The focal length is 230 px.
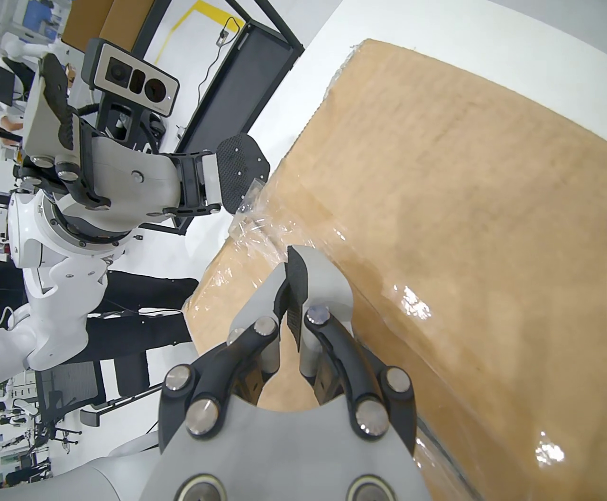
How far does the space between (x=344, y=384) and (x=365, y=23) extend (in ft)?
1.47

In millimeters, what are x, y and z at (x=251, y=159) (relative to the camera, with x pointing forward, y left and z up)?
(162, 34, 65)

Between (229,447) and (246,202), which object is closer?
(229,447)

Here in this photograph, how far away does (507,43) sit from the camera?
0.679ft

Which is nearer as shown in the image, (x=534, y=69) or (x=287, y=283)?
(x=287, y=283)

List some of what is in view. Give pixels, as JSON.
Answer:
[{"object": "clear tape", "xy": [248, 216]}]

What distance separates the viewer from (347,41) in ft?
1.06

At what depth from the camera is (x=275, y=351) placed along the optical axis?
8.4 cm

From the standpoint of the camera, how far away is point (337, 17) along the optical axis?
13.20 inches

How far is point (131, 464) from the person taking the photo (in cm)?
37.2

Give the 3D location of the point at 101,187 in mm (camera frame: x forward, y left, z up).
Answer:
(131, 117, 39)

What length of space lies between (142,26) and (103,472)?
2.695 feet

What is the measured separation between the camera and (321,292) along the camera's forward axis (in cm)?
9.0

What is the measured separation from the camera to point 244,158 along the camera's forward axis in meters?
0.16

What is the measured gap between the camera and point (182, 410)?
6.2cm

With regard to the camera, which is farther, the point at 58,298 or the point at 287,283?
the point at 58,298

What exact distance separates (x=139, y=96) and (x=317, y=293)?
212 millimetres

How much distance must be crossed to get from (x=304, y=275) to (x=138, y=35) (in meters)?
0.64
